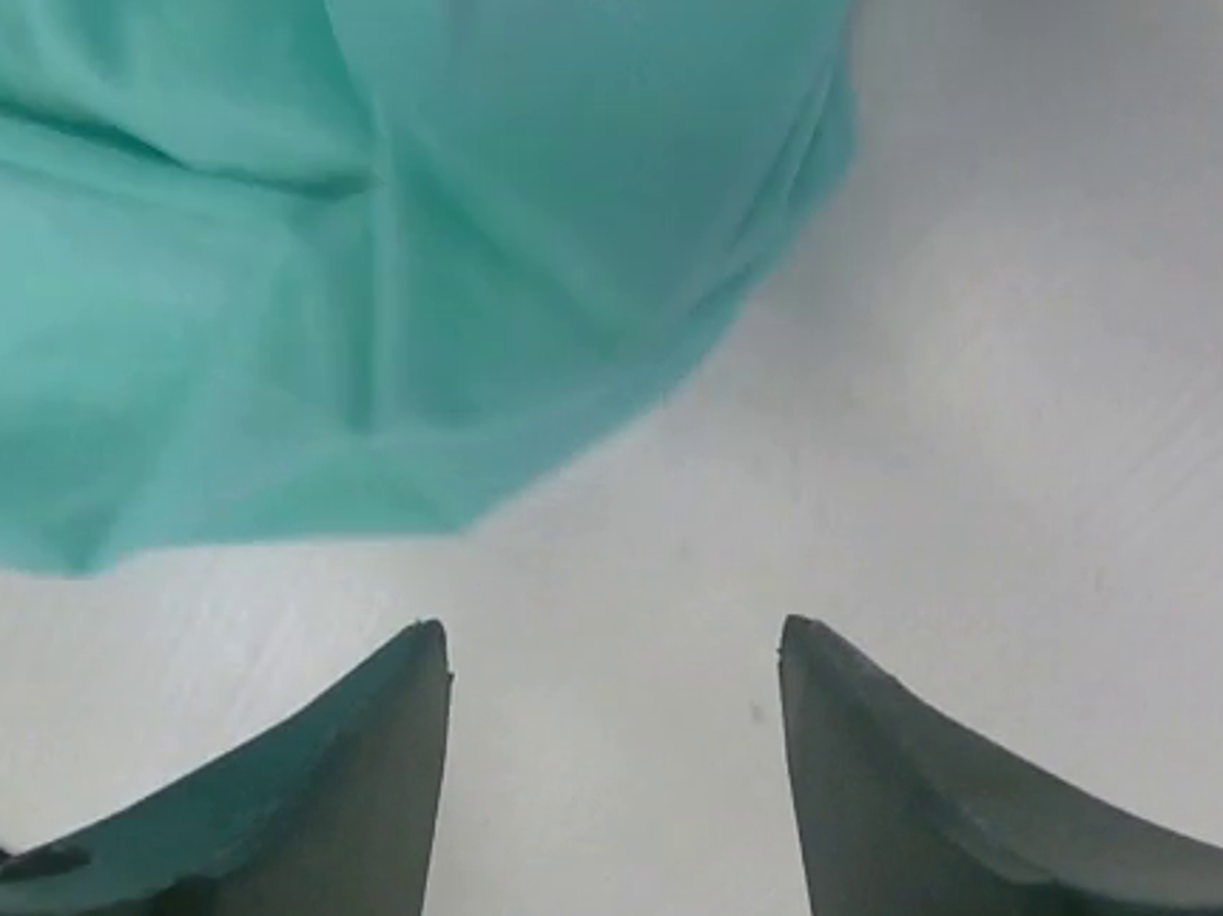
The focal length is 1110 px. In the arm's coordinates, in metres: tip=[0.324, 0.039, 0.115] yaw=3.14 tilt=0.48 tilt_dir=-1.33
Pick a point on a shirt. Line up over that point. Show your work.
Shirt: at (248, 160)
Spot straight below the gripper: (675, 409)
Gap right in the picture ≈ -0.089 m
Gap up in the picture ≈ 0.053 m
Picture right, in the arm's axes = (cos(yaw), sin(yaw)) = (cos(3.14), sin(3.14)) = (-1.000, 0.002)
Picture up, in the arm's axes = (-sin(yaw), cos(yaw)) = (-0.002, -1.000)
Move = gap right * picture right + gap up * picture up = -0.089 * (-1.000, 0.002) + 0.053 * (-0.002, -1.000) = (0.089, -0.053) m
Target = tip + move = (0.324, 0.039) + (0.089, -0.053) = (0.413, -0.014) m
Length of the move = sqrt(0.089^2 + (-0.053)^2) = 0.104 m
Lined up already (within 0.02 m)? 0.104 >= 0.02, so no
